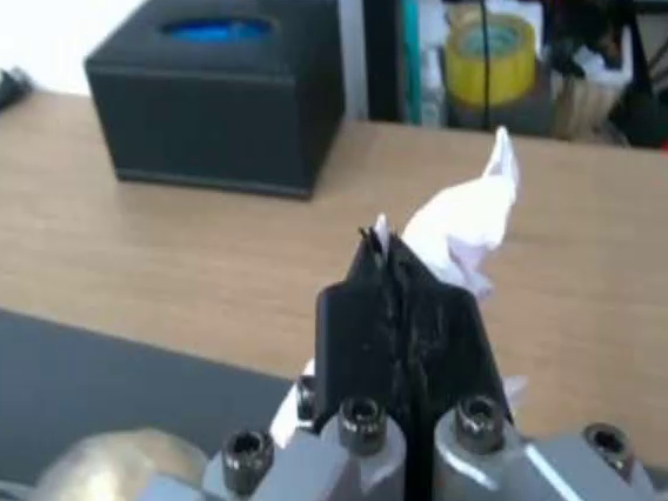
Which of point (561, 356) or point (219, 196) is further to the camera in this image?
point (219, 196)

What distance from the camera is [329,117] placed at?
535 millimetres

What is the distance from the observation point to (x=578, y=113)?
172.9cm

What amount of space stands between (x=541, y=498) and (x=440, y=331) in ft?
0.137

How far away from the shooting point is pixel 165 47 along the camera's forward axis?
20.26 inches

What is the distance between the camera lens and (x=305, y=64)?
18.65 inches

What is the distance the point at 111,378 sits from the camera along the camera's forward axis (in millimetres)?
410

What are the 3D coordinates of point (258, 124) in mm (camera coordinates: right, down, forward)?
(-64, -79, 480)

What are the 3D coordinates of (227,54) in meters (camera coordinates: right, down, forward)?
(-0.091, -0.126, 0.491)

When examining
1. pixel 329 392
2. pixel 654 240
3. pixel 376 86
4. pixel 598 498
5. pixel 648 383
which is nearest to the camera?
pixel 598 498

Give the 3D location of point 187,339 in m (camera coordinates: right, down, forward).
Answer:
(-0.110, 0.050, 0.426)

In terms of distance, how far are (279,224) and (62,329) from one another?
18.7 centimetres

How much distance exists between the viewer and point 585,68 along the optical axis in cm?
180.0

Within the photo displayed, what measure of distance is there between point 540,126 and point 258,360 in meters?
0.556

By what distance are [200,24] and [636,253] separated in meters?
0.409

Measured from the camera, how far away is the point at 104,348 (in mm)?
430

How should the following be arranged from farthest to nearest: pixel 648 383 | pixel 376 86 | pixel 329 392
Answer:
pixel 376 86 → pixel 648 383 → pixel 329 392

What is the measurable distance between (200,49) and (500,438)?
0.463 metres

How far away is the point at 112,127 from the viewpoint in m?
0.525

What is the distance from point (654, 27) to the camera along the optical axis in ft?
8.014

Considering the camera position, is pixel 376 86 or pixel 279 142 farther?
pixel 376 86

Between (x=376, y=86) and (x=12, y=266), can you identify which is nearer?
(x=12, y=266)

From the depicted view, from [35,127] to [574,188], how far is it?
585 mm
